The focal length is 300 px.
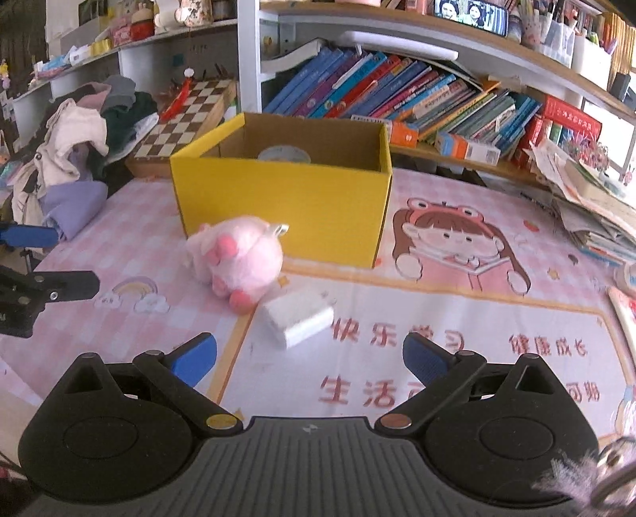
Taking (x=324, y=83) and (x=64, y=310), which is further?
(x=324, y=83)

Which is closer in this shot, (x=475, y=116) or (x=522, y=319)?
(x=522, y=319)

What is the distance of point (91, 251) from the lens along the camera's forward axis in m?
0.35

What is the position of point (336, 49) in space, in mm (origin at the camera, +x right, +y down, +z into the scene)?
(60, -464, 515)

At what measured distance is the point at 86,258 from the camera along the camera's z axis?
0.34 meters

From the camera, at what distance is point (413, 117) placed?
0.58m

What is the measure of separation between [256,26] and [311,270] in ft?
1.60

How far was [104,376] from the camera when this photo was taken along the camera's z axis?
67 millimetres

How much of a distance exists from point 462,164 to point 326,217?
42.8 cm

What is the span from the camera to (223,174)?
29.1cm

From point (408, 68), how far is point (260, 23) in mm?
348

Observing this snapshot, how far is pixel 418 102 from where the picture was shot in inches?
21.55

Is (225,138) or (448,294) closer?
(448,294)

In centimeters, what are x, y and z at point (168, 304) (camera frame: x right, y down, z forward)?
(-14.9, 4.2, 29.0)

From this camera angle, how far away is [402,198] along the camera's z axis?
473mm

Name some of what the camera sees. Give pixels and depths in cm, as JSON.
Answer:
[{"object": "charger", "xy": [300, 315], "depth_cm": 25.3}, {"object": "pig", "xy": [238, 256], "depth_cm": 25.4}]

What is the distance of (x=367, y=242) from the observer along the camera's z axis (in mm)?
315

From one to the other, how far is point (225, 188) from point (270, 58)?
409 millimetres
